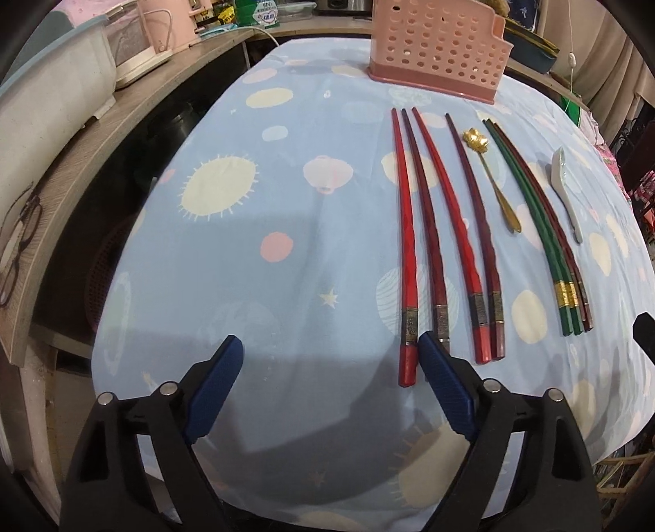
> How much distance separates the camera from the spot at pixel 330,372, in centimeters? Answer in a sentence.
In camera coordinates, the spot at pixel 330,372 has a depth of 11.3 cm.
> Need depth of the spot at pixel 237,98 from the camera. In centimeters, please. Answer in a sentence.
The spot at pixel 237,98 sits 23.4 cm from the camera.
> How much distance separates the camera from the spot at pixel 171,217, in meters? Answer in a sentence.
The distance from the camera to the spot at pixel 171,217 is 0.158 m.
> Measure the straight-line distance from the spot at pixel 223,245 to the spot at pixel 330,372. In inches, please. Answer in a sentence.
From the spot at pixel 223,245 to the spot at pixel 330,372 it is 3.8 in.
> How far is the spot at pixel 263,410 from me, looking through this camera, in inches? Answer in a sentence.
From the lens, the spot at pixel 263,410 is about 4.1 in away.
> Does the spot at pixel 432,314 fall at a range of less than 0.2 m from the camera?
yes
